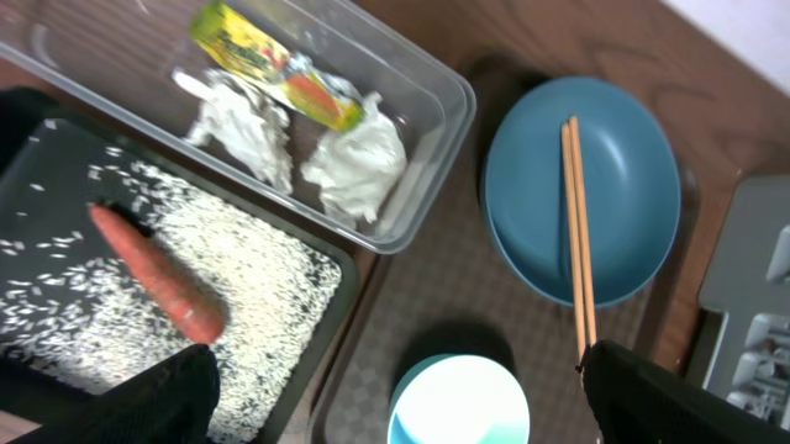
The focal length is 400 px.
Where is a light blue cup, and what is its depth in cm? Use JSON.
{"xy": [459, 400], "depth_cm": 35.6}
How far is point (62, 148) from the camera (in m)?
0.29
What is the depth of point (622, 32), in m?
0.43
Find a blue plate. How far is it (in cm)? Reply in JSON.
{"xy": [632, 179], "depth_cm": 39.9}
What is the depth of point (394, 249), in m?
0.26
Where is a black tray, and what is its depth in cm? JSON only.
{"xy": [72, 142], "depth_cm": 29.4}
